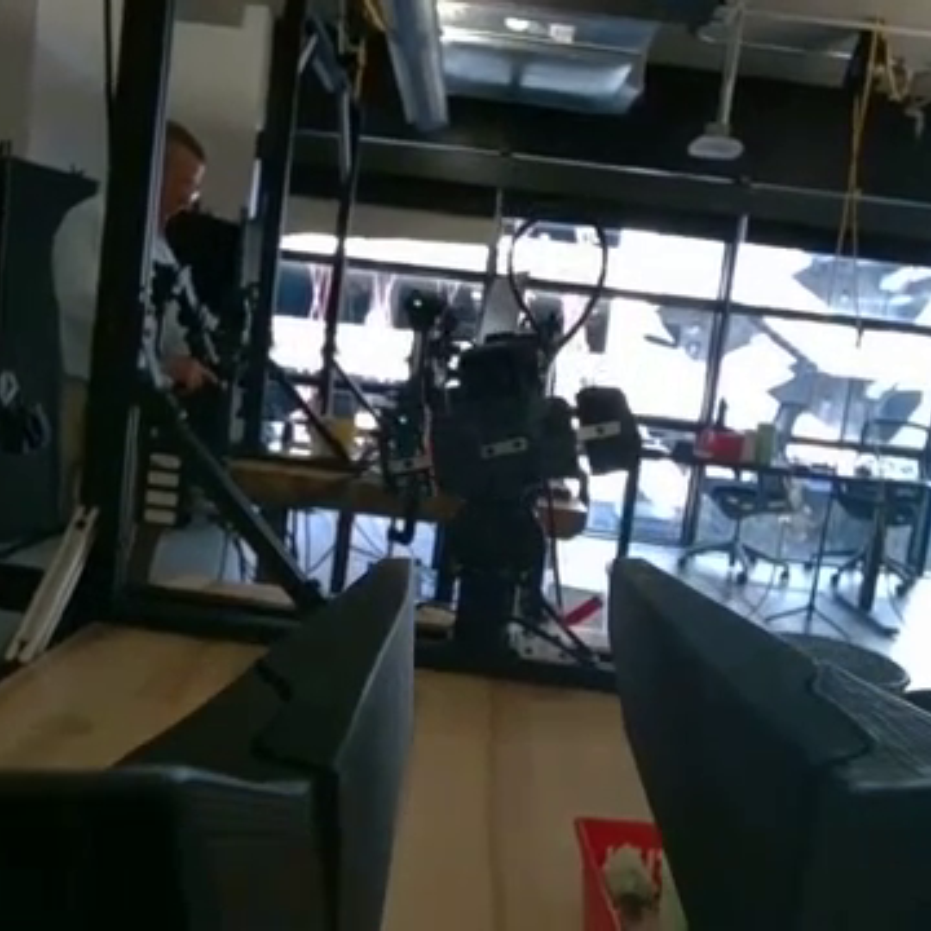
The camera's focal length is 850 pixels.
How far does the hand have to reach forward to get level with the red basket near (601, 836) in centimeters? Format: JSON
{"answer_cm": 23.4}
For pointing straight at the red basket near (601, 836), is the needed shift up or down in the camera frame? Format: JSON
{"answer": "down"}
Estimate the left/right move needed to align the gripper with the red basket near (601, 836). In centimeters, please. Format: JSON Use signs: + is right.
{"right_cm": 6.5}
